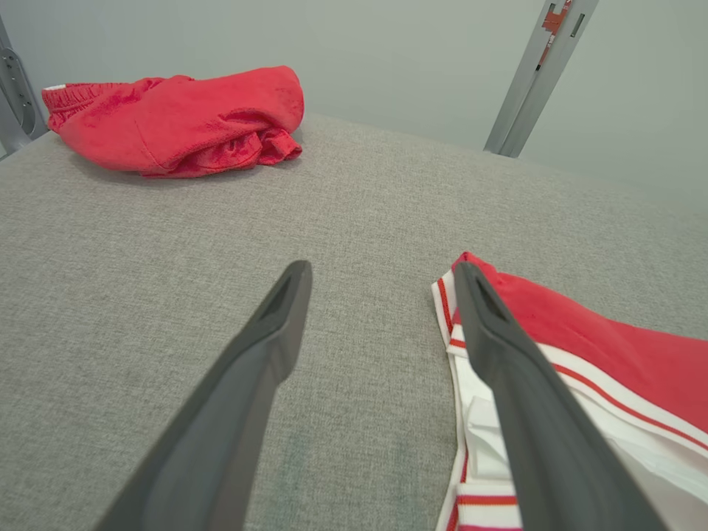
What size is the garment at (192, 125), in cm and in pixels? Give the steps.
True size ≈ 18.2 cm
Endpoints: (61, 136), (302, 116)
Apparent size = √((302 - 61)² + (136 - 116)²) = 242 px
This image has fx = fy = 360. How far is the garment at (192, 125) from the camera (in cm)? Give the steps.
Distance from the camera = focal length × true size / apparent size = 360 × 18.2 / 242 = 27.1 cm
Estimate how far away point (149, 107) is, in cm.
26.3
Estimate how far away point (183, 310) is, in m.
0.197
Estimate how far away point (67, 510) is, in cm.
13.3
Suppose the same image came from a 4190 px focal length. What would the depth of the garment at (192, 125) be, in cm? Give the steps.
Distance from the camera = focal length × true size / apparent size = 4190 × 18.2 / 242 = 315.1 cm
